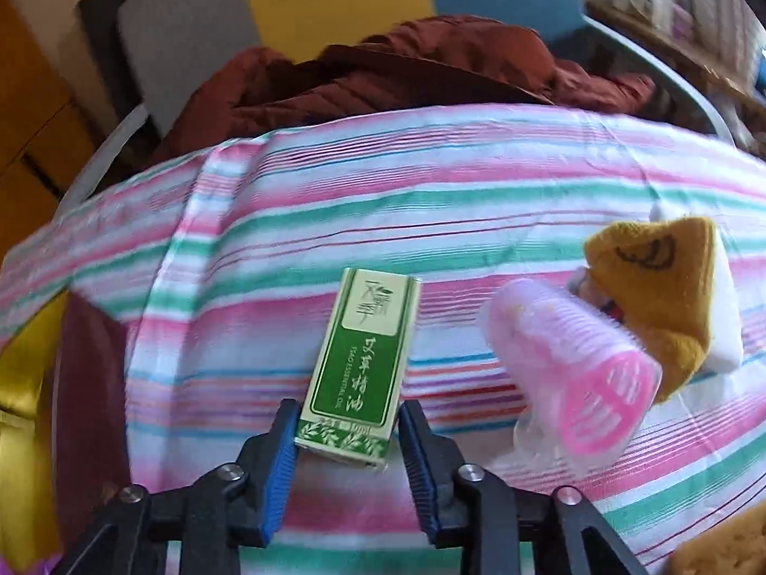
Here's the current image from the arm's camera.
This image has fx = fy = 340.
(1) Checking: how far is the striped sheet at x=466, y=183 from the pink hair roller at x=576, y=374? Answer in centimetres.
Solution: I get 15.1cm.
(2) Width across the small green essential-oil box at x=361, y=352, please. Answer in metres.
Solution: 0.029m
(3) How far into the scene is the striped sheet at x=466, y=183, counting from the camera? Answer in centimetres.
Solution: About 18.4cm from the camera.
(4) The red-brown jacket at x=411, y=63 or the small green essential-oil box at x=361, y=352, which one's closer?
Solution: The nearer one is the small green essential-oil box.
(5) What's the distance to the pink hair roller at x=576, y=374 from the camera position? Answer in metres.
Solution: The pink hair roller at x=576, y=374 sits about 0.068m away.
